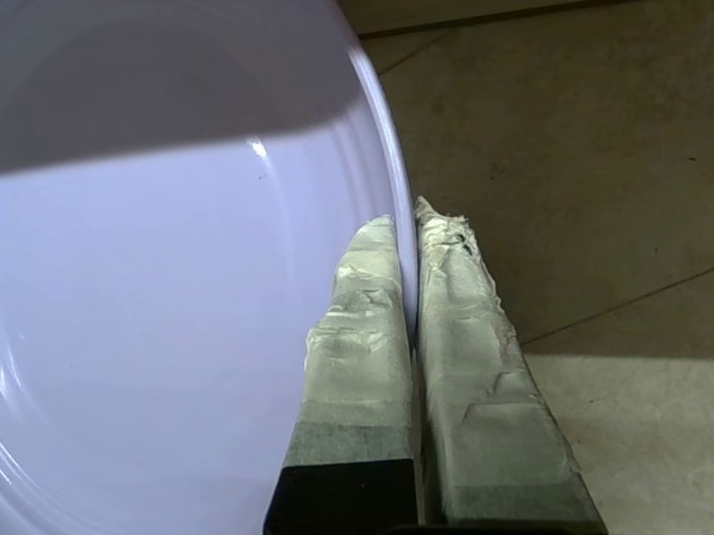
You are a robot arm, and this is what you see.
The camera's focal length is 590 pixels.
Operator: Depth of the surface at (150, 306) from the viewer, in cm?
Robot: 18.8 centimetres or so.
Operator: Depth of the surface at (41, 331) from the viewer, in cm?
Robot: 20.0 centimetres or so.
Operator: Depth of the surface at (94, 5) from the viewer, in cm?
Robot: 17.6 centimetres or so.
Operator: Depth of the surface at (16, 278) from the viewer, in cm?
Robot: 20.1 centimetres or so.
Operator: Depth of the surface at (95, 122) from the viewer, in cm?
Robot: 18.7 centimetres or so.
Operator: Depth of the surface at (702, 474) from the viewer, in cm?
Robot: 59.4 centimetres or so.
